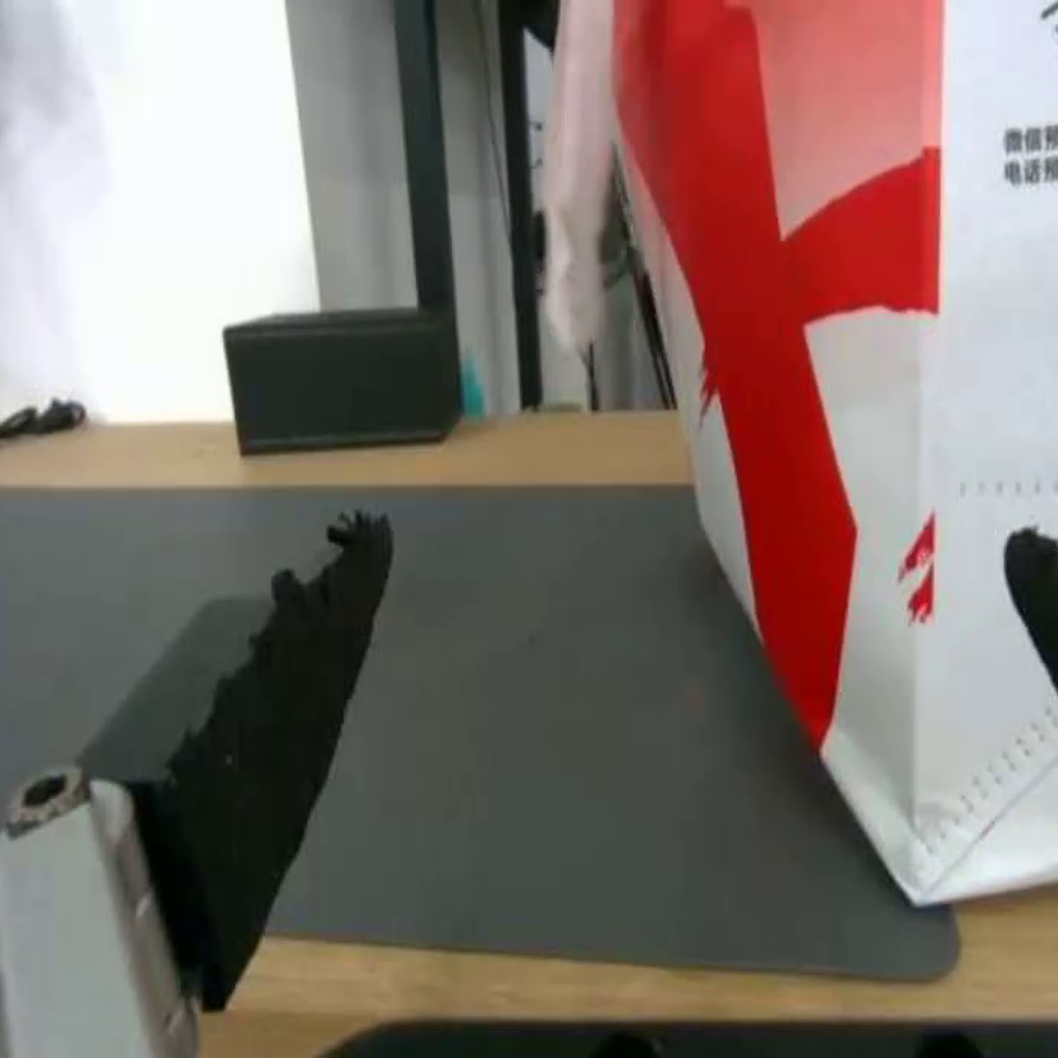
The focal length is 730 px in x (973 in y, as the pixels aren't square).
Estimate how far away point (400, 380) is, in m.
0.714
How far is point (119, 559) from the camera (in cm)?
49.8
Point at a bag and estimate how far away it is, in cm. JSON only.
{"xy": [1002, 269], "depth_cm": 19.4}
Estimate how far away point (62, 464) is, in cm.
74.1
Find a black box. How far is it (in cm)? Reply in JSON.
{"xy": [359, 374], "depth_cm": 70.9}
